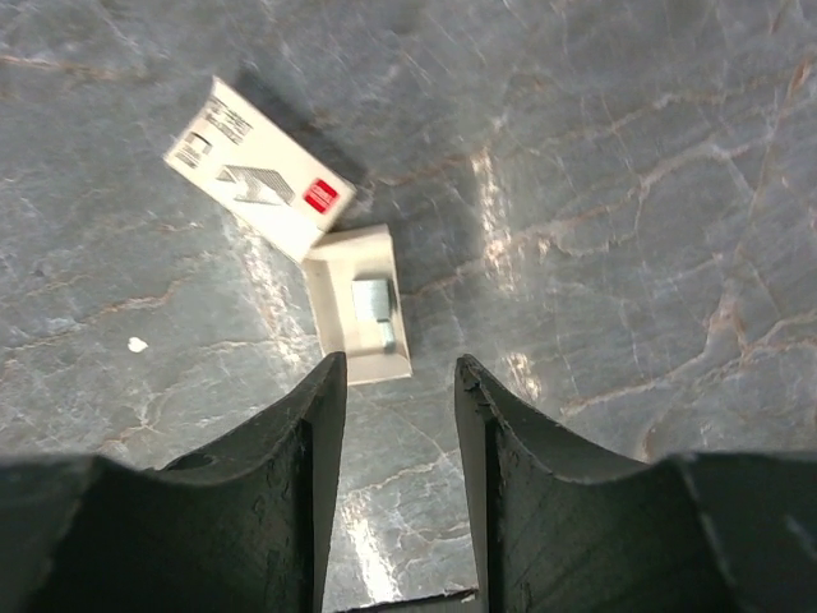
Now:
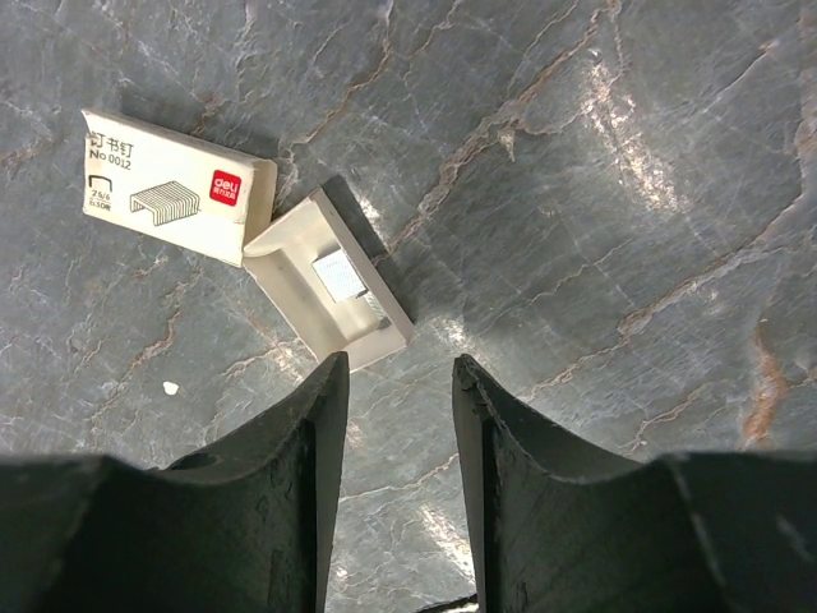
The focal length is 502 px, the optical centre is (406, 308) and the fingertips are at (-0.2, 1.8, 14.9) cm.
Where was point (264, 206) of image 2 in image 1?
[334, 220]
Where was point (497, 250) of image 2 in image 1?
[500, 323]
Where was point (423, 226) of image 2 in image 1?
[453, 285]
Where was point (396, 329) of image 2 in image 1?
[403, 359]
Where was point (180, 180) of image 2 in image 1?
[282, 173]
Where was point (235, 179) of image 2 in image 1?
[332, 192]
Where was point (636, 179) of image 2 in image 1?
[613, 307]
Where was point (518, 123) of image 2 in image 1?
[555, 239]
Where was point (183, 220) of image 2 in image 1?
[266, 205]
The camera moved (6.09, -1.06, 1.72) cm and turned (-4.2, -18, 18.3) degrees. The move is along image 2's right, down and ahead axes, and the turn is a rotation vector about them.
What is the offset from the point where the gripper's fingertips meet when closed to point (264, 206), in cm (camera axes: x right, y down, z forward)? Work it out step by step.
Match in image 1: (334, 220)
Lens distortion: small
Corrected for the turn = (334, 220) rotated by (4.2, 18, -18.3) degrees = (460, 185)
Parallax in x = 460 − 264 = 196 px
Pixels from centre = 460 − 406 = 54 px
Depth = (focal length × move right − pixels from centre × move ahead) / parallax = (502 × 6.09 − 54 × 1.72) / 196 = (3057.18 − 92.88) / 196 = 2964.3 / 196 = 15.1 cm
Right of the camera = (x − centre x) × depth / focal length = (264 − 406) × 15.1 / 502 = -4.3 cm
Down from the camera = (y − centre y) × depth / focal length = (206 − 308) × 15.1 / 502 = -3.1 cm
Offset = (right, down, depth) − fingertips = (-4.3, -3.1, 15.1) − (-0.2, 1.8, 14.9) = (-4.1, -4.9, 0.2) cm
Would closing now pinch that exact spot? no
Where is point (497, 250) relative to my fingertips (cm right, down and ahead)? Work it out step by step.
Match in image 1: (500, 323)
Lens distortion: small
Corrected for the turn = (500, 323) rotated by (4.2, 18, -18.3) degrees = (671, 225)
Parallax in x = 671 − 497 = 174 px
Pixels from centre = 671 − 406 = 265 px
Depth = (focal length × move right − pixels from centre × move ahead) / parallax = (502 × 6.09 − 265 × 1.72) / 174 = (3057.18 − 455.8) / 174 = 2601.38 / 174 = 15.0 cm
Right of the camera = (x − centre x) × depth / focal length = (497 − 406) × 15.0 / 502 = 2.7 cm
Down from the camera = (y − centre y) × depth / focal length = (250 − 308) × 15.0 / 502 = -1.7 cm
Offset = (right, down, depth) − fingertips = (2.7, -1.7, 15.0) − (-0.2, 1.8, 14.9) = (2.9, -3.5, 0.1) cm
Would closing now pinch that exact spot? no
